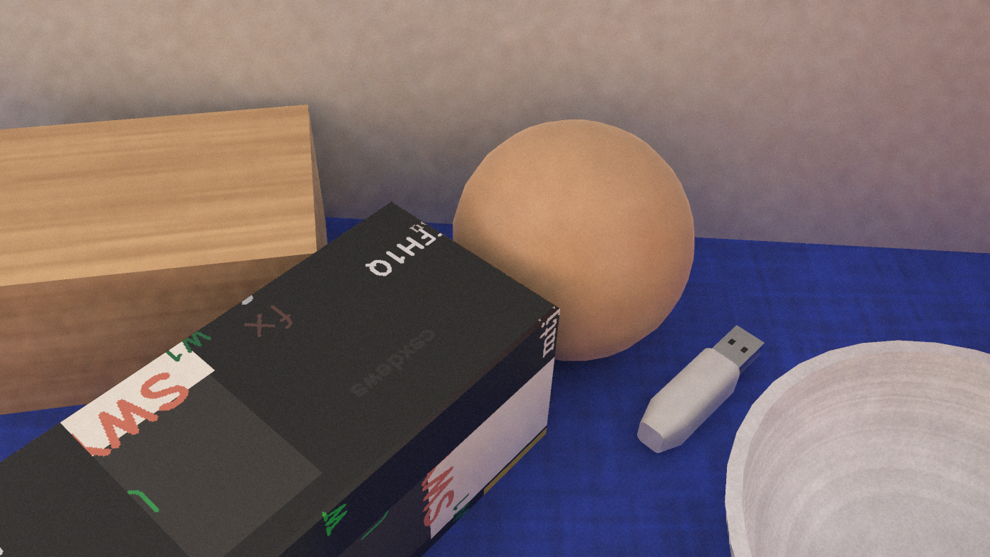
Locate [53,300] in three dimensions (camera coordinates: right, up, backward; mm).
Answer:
(-91, -4, -184)

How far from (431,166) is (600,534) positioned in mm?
107

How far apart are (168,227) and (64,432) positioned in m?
0.056

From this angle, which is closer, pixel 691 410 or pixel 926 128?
pixel 691 410

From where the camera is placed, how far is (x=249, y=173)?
0.676 feet

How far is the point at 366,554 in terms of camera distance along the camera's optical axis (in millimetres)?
162

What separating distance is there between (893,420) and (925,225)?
0.078m

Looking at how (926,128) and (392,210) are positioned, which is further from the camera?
(926,128)

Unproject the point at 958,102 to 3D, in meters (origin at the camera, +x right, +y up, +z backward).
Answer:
(0.114, 0.043, -0.218)

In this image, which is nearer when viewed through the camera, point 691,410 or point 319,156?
point 691,410

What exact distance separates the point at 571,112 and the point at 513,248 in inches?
2.21

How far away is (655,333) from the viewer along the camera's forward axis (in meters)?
0.229

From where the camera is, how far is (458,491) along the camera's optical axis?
0.595ft

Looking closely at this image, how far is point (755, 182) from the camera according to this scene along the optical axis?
0.786 ft

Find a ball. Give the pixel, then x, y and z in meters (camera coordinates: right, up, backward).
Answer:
[583, 230], at (0.018, 0.010, -0.182)

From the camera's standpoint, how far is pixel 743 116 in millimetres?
225

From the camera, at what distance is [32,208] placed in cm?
19.6

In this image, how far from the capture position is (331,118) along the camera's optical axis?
23.2 centimetres
